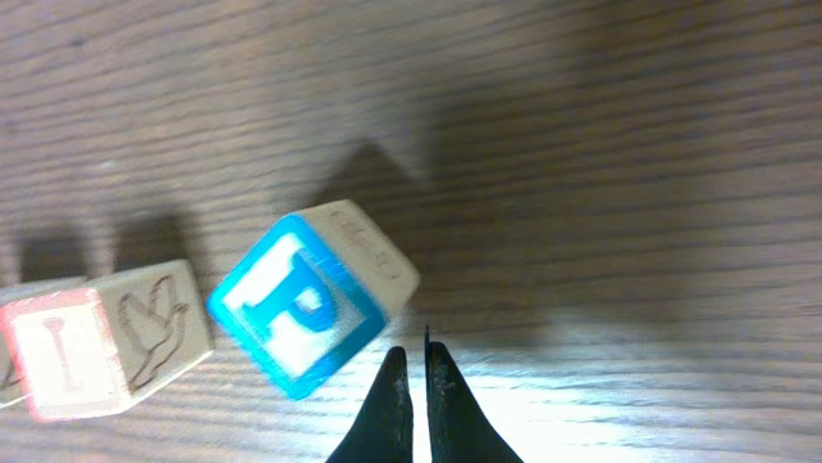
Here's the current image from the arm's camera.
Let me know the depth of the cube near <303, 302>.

Around 81 millimetres.

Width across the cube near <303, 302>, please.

Around 40 millimetres.

